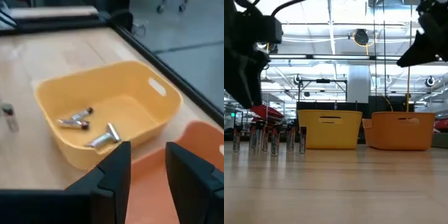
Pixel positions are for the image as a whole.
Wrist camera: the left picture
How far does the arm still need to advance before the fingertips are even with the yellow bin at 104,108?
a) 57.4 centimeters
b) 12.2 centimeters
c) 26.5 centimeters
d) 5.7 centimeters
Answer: c
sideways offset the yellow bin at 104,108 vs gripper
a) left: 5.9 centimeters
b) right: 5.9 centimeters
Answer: a
